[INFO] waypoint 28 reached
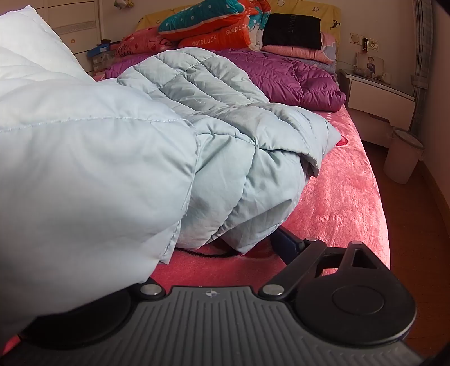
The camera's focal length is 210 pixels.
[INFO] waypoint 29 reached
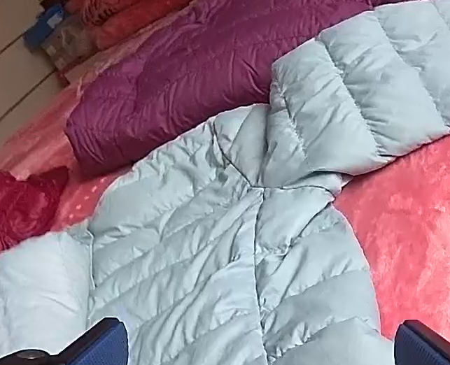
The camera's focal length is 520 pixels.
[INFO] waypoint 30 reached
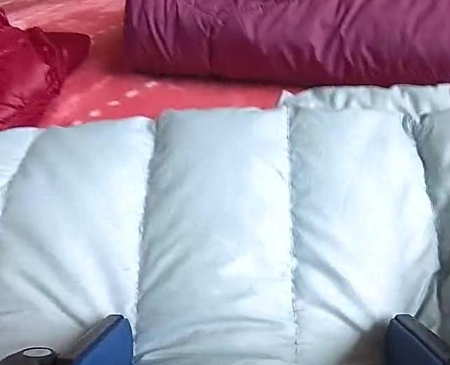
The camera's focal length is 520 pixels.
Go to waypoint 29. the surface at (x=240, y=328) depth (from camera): 27 centimeters
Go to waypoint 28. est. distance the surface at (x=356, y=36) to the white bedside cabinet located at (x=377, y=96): 62 centimeters
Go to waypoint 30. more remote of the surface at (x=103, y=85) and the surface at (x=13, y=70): The surface at (x=103, y=85)
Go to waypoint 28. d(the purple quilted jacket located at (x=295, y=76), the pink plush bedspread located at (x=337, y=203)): 25 centimeters
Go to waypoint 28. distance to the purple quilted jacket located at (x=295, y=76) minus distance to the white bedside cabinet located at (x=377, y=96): -58 centimeters
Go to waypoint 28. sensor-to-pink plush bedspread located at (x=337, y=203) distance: 18 centimeters
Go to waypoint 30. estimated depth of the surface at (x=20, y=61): 29 centimeters
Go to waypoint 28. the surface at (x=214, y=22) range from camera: 95 centimeters
